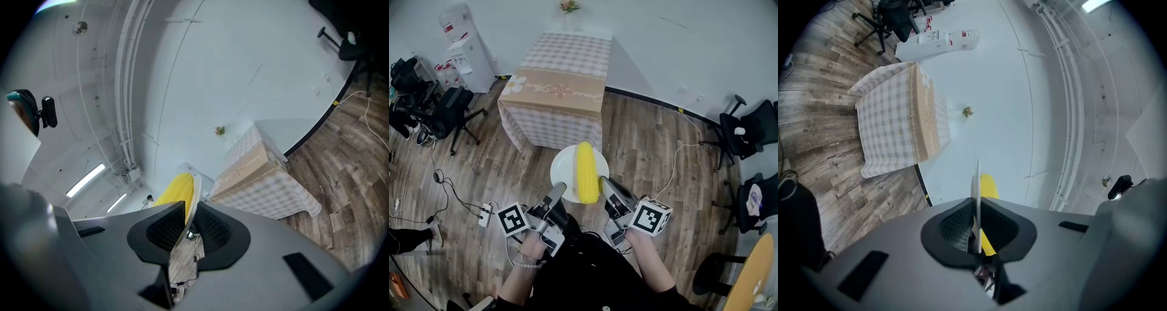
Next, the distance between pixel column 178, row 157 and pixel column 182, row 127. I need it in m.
0.77
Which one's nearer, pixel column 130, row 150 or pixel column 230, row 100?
pixel column 230, row 100
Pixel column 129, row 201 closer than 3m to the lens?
No
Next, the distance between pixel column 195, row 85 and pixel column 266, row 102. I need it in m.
0.89
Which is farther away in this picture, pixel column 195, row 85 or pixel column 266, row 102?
pixel column 195, row 85
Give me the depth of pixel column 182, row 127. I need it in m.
1.54
